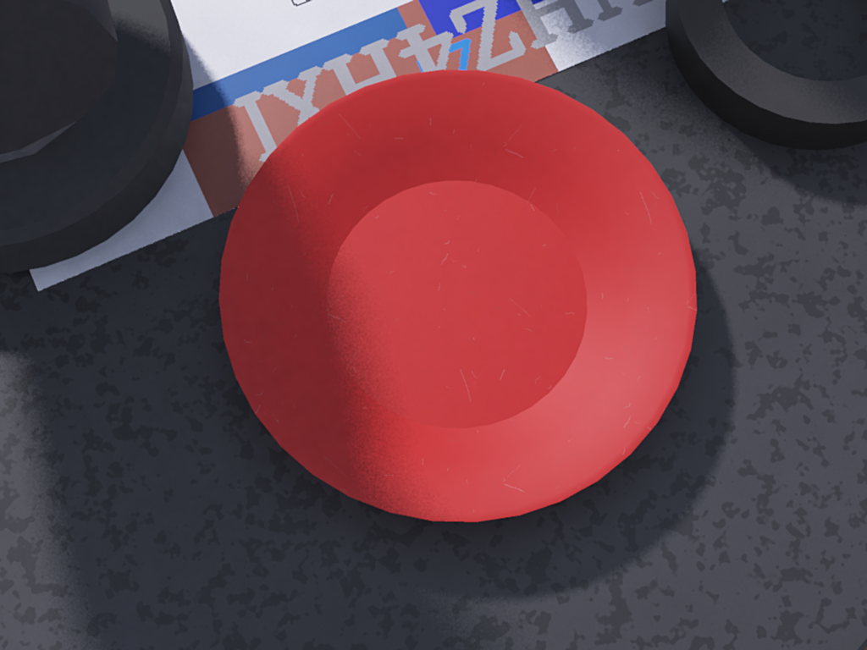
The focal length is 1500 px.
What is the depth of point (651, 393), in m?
0.525
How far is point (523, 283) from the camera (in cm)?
55.3
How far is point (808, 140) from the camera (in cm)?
56.7
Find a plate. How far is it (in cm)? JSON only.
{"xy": [457, 295], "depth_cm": 55.2}
